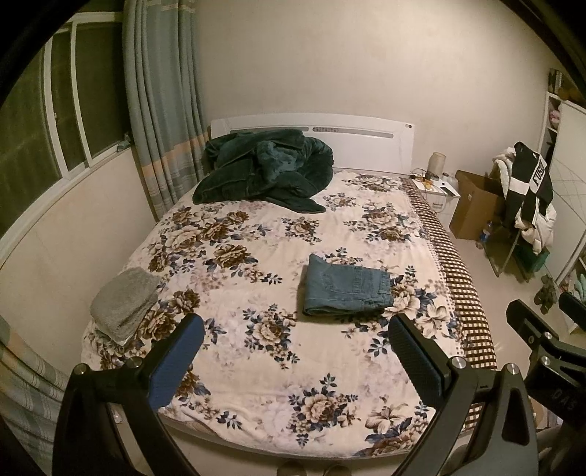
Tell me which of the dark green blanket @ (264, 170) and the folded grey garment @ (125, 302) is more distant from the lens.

The dark green blanket

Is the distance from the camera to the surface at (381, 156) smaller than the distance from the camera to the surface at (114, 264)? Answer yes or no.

No

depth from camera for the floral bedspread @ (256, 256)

96.6 cm

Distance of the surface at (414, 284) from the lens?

81.4 cm

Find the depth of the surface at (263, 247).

100.8 cm

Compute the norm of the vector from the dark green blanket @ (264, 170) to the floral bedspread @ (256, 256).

54.9 cm

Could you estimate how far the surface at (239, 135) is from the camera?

159.1 cm

